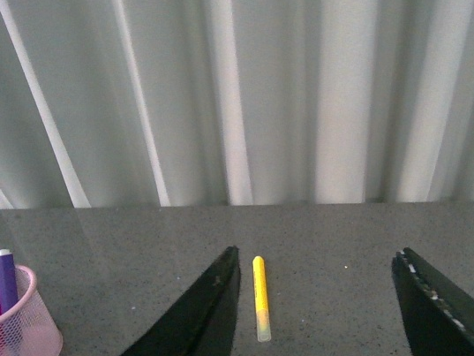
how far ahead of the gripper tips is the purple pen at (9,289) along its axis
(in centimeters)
17.9
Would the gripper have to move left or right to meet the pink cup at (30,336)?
left
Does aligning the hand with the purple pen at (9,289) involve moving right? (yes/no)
no
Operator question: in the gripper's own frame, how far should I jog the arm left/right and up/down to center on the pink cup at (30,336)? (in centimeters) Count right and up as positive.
-26.4, -24.5
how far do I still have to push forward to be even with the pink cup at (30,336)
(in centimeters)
14.9
